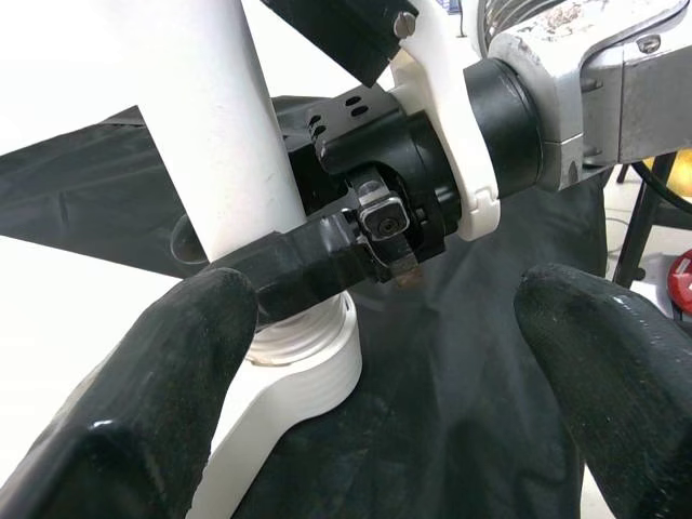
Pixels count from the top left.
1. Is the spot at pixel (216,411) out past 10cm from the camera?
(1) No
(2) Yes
(1)
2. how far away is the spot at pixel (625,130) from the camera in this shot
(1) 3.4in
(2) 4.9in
(2)
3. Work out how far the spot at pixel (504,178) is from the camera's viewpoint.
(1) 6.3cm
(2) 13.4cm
(2)
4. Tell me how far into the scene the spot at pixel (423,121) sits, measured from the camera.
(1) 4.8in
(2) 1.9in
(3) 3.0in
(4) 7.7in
(1)
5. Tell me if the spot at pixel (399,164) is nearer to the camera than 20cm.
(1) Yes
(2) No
(1)
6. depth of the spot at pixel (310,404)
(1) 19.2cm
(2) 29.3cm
(1)
